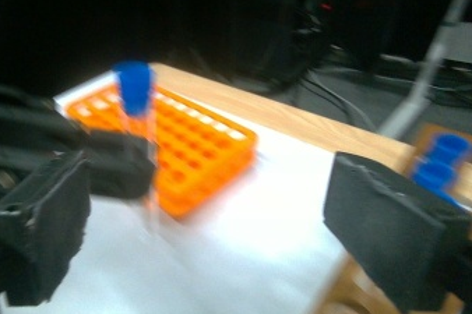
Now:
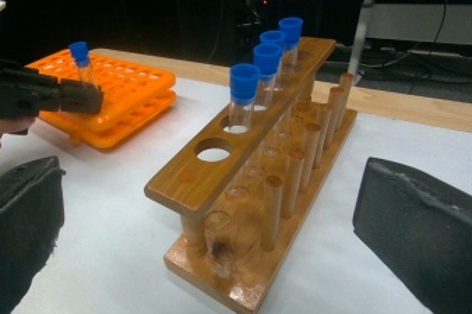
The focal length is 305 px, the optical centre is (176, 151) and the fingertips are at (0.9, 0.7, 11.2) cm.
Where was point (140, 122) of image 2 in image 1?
[216, 187]
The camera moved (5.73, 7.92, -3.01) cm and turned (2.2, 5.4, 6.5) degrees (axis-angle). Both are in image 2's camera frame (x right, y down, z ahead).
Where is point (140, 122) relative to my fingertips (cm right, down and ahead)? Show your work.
Same point in image 1: (216, 187)
Lens distortion: small
With the camera's turn undone = (216, 187) rotated by (-2.2, -5.4, -6.5) degrees = (192, 195)
Parallax in y = 195 - 122 = 73 px
Pixels from centre = 195 - 151 = 44 px
Depth = (focal length * move down - pixels from centre * move ahead) / parallax = (305 * 7.92 - 44 * (-3.01)) / 73 = (2415.6 - (-132.44)) / 73 = 2548.04 / 73 = 34.9 cm
Right of the camera = (x - centre x) * depth / focal length = (140 - 176) * 34.9 / 305 = -4.1 cm
Down from the camera = (y - centre y) * depth / focal length = (122 - 151) * 34.9 / 305 = -3.3 cm
From the fingertips = (right, down, depth) - fingertips = (-4.1, -3.3, 34.9) - (0.9, 0.7, 11.2) = (-5.0, -4.0, 23.7) cm
Would the fingertips close on that exact spot? no
